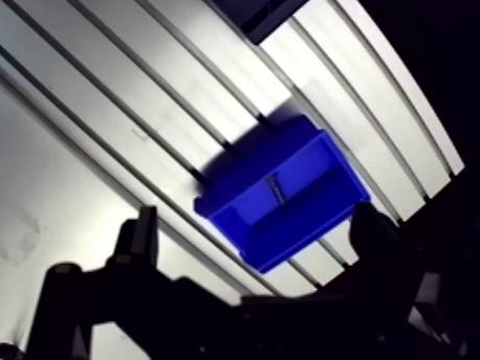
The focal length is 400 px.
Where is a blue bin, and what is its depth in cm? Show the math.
Pixel: (289, 190)
Edge pixels: (249, 155), (313, 240)
Size in pixels = sqrt((313 - 249)^2 + (240 - 155)^2) = 106 px
Actual size ≈ 12.0 cm
Depth = focal length * actual size / size in pixels = 400 * 12.0 / 106 = 45.3 cm
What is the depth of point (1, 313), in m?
0.571
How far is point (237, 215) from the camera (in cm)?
49.0
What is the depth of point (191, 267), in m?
0.517
